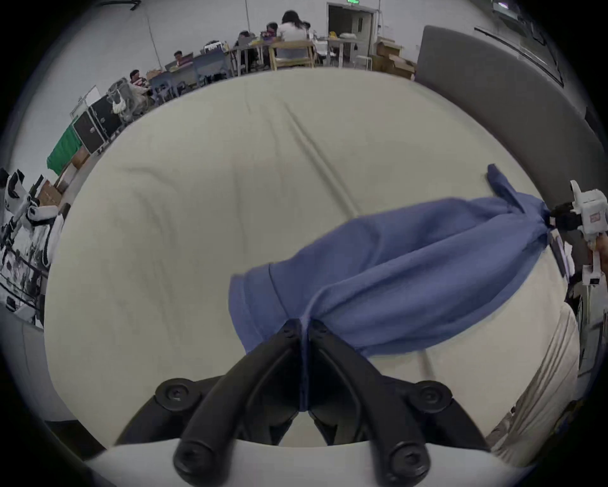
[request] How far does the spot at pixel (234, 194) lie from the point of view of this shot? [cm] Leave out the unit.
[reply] 21.7
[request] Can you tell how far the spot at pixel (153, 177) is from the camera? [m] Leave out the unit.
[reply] 0.256
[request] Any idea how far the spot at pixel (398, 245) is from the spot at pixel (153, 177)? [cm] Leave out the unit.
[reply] 40.9
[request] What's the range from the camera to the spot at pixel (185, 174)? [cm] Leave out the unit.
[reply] 24.7
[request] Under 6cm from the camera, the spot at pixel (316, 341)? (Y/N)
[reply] N.
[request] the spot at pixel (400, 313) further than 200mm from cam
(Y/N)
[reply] N.
